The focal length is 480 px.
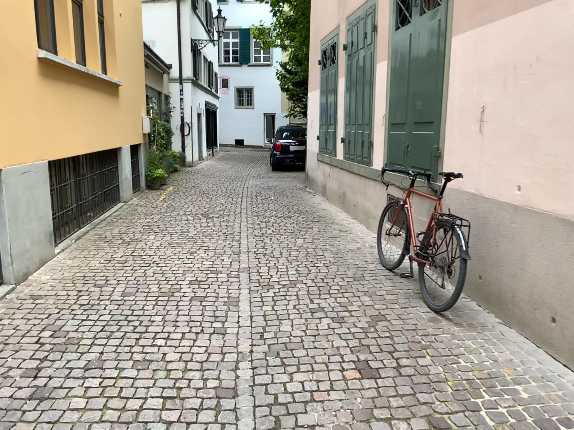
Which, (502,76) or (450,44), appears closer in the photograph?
(502,76)

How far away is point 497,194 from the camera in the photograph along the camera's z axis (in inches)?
138

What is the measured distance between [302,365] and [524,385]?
1.26 meters

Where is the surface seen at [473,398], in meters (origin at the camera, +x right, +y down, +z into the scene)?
(1.02, 0.98, 2.55)

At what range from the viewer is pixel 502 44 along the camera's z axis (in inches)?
135

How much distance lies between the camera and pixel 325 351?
10.2 feet

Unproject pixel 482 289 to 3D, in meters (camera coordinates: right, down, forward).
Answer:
(1.58, 0.58, 3.76)

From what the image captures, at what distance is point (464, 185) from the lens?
401cm

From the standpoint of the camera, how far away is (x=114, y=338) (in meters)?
3.24

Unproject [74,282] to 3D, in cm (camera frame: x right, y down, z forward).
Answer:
(-189, 61, 433)

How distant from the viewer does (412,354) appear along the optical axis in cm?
306

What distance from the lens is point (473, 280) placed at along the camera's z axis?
12.7ft

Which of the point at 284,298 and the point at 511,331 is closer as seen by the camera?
the point at 511,331

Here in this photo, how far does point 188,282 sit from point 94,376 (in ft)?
5.61

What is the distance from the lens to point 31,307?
3717 millimetres

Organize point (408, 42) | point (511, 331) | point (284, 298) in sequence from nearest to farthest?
point (511, 331) → point (284, 298) → point (408, 42)

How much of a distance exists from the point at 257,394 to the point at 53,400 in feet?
3.51

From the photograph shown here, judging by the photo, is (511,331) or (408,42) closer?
(511,331)

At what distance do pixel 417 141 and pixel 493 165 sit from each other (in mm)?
1404

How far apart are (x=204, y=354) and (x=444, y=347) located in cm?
157

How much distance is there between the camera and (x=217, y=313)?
3.73m

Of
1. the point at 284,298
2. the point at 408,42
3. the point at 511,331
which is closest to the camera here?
the point at 511,331

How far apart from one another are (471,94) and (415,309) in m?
1.80
